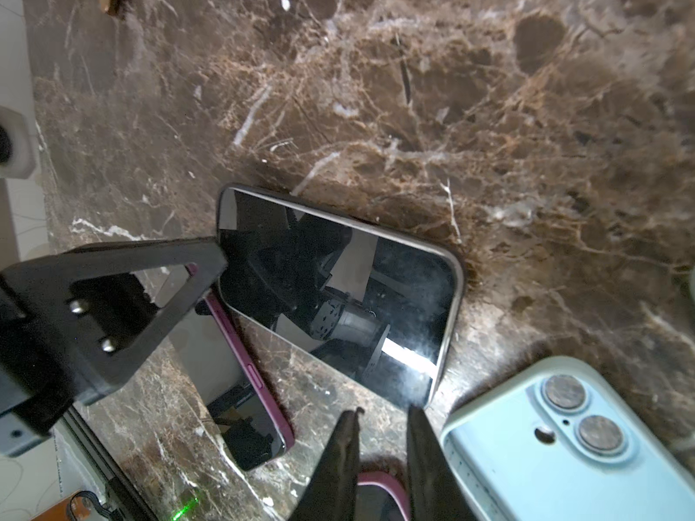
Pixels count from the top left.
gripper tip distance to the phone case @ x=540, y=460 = 7.6 cm
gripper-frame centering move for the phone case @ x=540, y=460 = right by 6.6 cm, then down by 3.6 cm
